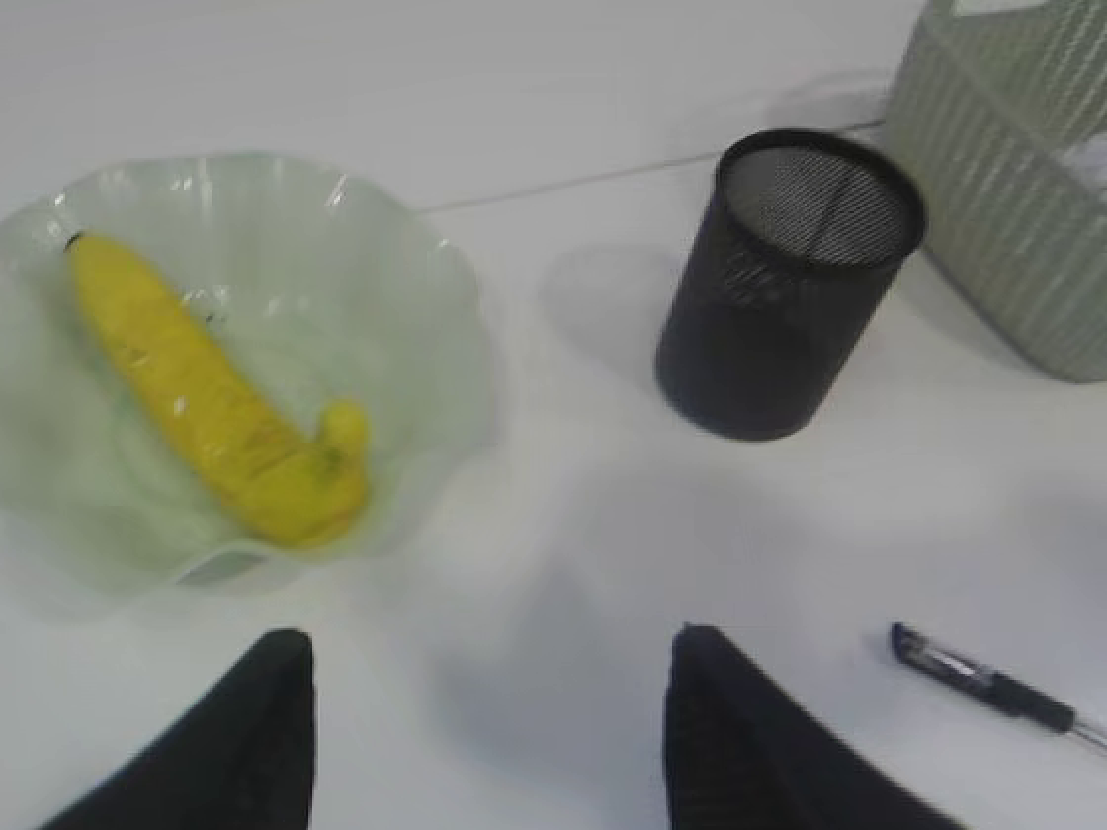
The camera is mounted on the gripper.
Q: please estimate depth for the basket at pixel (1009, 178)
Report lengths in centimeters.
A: 44.3 cm.
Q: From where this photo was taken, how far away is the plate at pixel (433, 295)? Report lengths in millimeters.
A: 417 mm.
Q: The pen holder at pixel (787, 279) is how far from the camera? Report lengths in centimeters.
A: 37.1 cm.
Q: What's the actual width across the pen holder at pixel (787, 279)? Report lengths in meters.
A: 0.075 m.
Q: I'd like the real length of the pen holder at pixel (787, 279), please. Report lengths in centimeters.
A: 13.2 cm.
